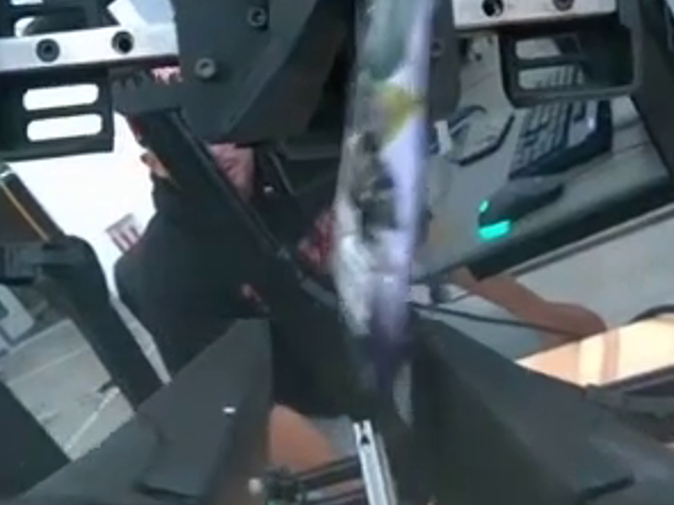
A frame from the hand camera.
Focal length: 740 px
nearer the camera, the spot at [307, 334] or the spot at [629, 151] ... the spot at [307, 334]
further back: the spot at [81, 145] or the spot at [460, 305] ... the spot at [460, 305]
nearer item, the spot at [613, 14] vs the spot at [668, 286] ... the spot at [613, 14]
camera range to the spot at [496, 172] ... 115.6 cm
